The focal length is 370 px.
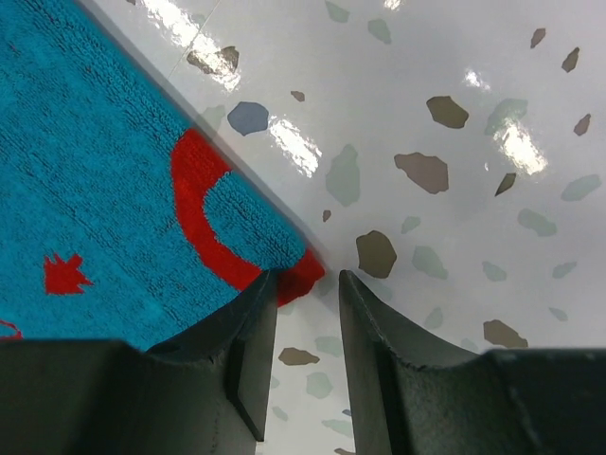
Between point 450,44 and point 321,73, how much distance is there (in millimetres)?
40

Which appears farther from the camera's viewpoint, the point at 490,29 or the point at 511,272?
the point at 511,272

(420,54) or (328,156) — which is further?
(328,156)

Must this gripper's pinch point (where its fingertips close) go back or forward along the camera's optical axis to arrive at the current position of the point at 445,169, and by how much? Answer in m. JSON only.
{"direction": "back", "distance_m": 0.022}

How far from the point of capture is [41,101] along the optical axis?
0.146m

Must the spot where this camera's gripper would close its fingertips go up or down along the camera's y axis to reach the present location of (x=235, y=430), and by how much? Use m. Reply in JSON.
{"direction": "down", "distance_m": 0.021}

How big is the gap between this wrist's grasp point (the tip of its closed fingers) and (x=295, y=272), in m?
0.008

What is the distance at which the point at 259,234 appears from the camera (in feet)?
0.496

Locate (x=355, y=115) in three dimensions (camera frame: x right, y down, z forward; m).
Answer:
(0.015, -0.040, 0.126)

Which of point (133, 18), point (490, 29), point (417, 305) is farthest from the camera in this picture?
point (417, 305)

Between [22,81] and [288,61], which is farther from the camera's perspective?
[22,81]

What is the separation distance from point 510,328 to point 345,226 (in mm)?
79

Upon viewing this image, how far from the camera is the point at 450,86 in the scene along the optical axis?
0.116 meters

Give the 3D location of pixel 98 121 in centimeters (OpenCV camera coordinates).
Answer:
(-8.4, -4.4, 14.5)

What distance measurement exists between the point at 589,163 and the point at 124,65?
162 mm

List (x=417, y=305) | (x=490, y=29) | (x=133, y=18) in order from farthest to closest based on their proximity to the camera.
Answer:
(x=417, y=305) > (x=133, y=18) > (x=490, y=29)

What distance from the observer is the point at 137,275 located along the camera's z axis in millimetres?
175

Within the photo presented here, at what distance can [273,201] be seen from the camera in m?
0.148

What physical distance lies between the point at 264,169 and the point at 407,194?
0.054 meters

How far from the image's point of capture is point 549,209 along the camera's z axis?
0.411ft

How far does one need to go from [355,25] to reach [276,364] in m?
0.153

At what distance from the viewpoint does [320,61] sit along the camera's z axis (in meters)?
0.121

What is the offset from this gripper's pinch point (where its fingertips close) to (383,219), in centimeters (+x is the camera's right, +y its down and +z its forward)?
(2.9, -2.3, -0.9)

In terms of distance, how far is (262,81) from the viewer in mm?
128

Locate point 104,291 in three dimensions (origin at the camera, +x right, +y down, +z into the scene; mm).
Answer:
(-103, 29, 185)

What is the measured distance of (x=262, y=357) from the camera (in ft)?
0.346

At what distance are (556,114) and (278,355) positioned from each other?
0.152 meters
